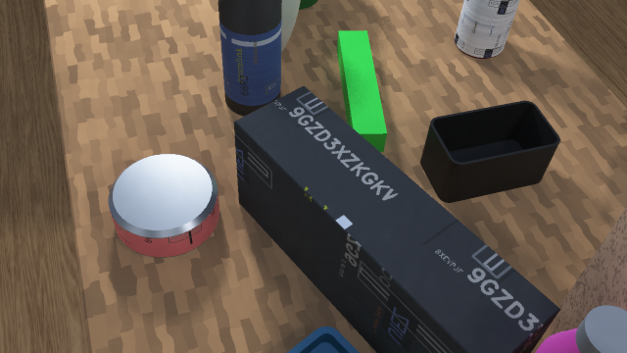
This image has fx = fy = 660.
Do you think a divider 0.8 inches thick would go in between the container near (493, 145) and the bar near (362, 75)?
Yes

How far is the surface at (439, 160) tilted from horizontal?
Approximately 90 deg

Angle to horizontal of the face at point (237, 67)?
Approximately 90 deg

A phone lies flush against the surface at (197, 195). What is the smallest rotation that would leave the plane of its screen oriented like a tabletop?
Approximately 0 deg

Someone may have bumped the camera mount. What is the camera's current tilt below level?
Approximately 50 deg

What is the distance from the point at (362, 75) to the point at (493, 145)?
Approximately 5.5 inches

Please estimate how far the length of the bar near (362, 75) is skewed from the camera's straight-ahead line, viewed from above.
Approximately 7 deg

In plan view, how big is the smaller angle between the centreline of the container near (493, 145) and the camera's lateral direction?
Approximately 17 deg

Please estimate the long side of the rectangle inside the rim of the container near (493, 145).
Approximately 3.8 inches

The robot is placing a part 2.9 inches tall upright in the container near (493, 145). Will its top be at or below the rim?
No

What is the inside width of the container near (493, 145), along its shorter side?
Approximately 2.0 inches

